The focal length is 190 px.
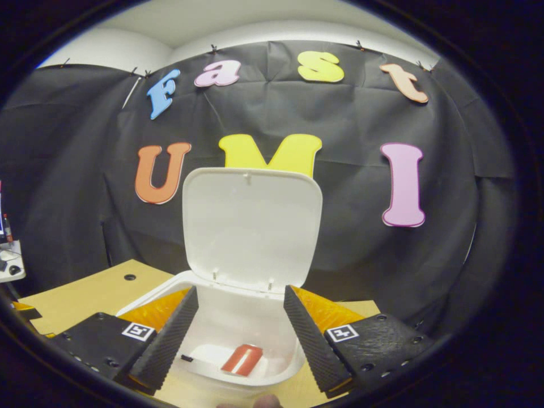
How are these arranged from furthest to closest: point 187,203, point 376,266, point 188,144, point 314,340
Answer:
1. point 188,144
2. point 376,266
3. point 187,203
4. point 314,340

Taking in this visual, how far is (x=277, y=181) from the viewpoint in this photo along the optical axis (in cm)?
21.6

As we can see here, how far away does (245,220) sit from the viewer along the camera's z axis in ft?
0.764

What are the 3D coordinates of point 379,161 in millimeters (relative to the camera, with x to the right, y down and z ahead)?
(350, -156, 491)

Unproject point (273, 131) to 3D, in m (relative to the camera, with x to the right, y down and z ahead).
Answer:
(0.014, -0.276, 0.562)

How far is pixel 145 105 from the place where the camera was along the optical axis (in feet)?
2.214

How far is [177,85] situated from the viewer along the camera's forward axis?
0.639 metres

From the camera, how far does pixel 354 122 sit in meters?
0.513

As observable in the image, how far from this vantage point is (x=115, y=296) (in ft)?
1.225

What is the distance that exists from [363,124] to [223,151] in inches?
20.07

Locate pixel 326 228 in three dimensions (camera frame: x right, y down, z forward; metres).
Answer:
(0.171, 0.084, 0.537)

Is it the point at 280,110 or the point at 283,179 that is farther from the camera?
the point at 280,110

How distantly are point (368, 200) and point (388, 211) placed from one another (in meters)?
0.081

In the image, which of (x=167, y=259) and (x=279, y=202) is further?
(x=167, y=259)

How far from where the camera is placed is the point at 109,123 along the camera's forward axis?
63.9cm

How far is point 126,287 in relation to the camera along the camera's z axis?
44.6 cm

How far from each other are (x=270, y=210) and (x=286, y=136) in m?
0.422

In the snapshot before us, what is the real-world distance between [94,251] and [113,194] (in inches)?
16.99

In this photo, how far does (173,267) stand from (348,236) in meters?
0.710

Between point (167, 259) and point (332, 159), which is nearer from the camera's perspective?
point (332, 159)

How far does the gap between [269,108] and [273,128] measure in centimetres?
10.2

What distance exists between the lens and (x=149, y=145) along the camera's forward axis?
66.8cm

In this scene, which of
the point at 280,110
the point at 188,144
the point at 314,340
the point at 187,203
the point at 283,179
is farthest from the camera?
the point at 188,144
